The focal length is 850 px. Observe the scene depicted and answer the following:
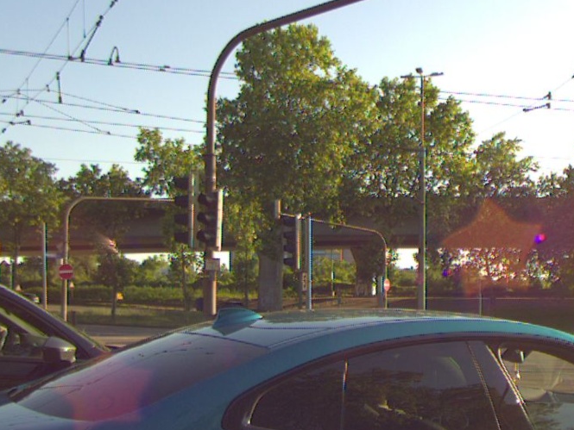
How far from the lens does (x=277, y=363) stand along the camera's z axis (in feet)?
8.99

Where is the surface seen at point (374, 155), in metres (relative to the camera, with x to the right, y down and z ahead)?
(5.90, -3.80, 57.12)

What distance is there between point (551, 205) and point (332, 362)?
260 ft

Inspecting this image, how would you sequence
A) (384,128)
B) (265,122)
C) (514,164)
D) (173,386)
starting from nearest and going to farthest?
(173,386) → (265,122) → (384,128) → (514,164)

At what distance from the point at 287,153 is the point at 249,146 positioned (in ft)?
7.83

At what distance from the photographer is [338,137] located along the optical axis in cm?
4748

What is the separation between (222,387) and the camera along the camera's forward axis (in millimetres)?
2611

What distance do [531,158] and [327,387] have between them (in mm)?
77606

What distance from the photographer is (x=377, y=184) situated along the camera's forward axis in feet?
190

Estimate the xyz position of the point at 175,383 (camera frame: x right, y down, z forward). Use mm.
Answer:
(-331, 484, 2534)

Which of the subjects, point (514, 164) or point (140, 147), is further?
point (514, 164)

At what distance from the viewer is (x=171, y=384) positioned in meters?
2.51

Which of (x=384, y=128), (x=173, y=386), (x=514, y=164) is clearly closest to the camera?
(x=173, y=386)

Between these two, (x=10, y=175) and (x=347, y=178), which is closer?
(x=347, y=178)

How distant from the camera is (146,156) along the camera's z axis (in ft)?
182

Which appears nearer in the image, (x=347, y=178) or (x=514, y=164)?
(x=347, y=178)

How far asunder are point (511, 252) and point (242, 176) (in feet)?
110

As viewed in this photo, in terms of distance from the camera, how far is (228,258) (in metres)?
71.2

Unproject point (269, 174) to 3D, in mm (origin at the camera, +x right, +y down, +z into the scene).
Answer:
(-880, -2165, 49327)

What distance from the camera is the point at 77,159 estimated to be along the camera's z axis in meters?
61.3

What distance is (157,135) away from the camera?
54.9 meters

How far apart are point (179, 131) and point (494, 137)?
35.0 meters

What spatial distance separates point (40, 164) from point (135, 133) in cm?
2794
